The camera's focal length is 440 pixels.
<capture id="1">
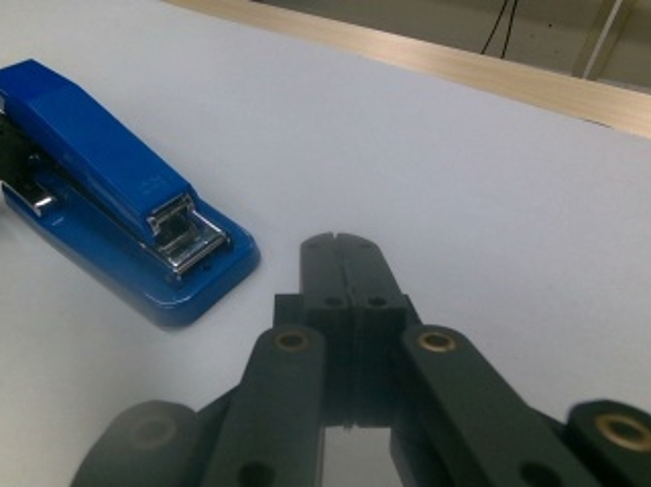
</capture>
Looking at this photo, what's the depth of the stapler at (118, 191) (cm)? The camera is separated from the stapler at (118, 191) by 15.0 cm.
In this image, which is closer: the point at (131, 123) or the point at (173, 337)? Of the point at (173, 337) and the point at (131, 123), the one nearer the lens is the point at (173, 337).
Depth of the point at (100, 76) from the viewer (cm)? The depth at the point at (100, 76) is 29.9 cm.
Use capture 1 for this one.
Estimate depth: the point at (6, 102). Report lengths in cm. The range from the camera to the point at (6, 102) is 17.0 cm.
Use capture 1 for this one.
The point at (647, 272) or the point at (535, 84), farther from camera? Seen from the camera, of the point at (647, 272) and the point at (535, 84) the further one is the point at (535, 84).
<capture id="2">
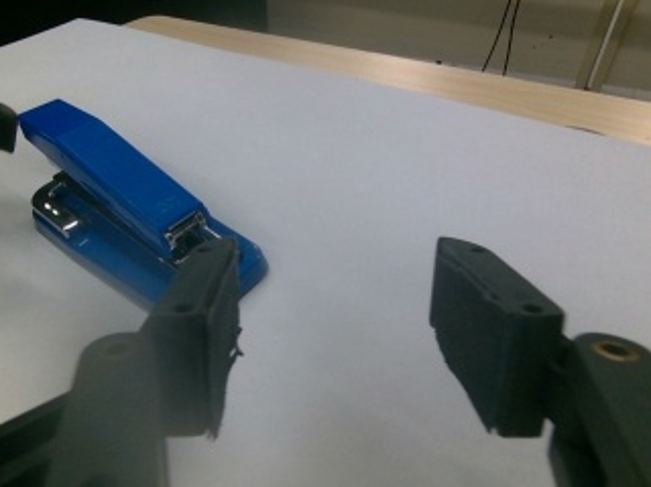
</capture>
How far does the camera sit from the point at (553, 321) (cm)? The point at (553, 321) appears at a camera distance of 7.3 cm.
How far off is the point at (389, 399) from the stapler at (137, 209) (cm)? The vector from the stapler at (137, 209) to the point at (389, 399) has a length of 11.7 cm.
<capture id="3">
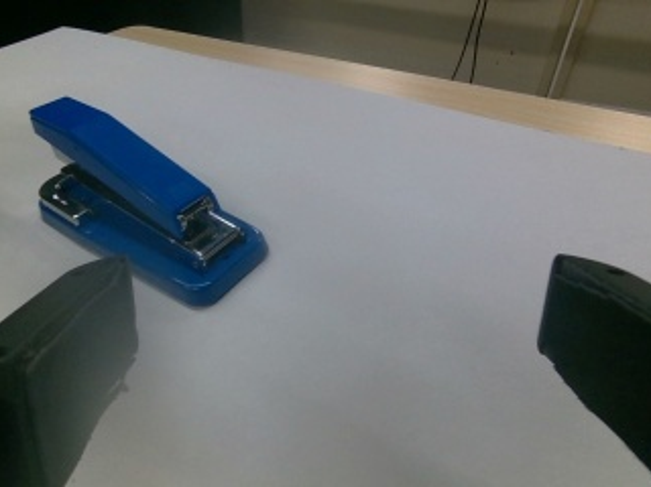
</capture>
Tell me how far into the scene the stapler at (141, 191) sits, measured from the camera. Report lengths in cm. From where the picture was taken, the stapler at (141, 191) is about 18.7 cm away.
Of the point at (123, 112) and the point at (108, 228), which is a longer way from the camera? Depth comparison of the point at (123, 112) and the point at (108, 228): the farther is the point at (123, 112).
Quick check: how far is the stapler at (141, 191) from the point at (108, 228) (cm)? Taking depth into account, the stapler at (141, 191) and the point at (108, 228) are 4.0 cm apart.
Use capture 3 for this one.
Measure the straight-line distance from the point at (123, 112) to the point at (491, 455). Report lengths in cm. Measured in 3D, the distance from the point at (123, 112) to the point at (491, 455) is 33.3 cm.
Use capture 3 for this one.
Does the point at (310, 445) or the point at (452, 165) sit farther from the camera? Between the point at (310, 445) and the point at (452, 165), the greater distance from the camera belongs to the point at (452, 165).
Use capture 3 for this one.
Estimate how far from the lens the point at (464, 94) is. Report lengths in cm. Measured from the camera, the point at (464, 94) is 39.4 cm away.
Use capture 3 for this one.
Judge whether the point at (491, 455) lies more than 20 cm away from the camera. No.
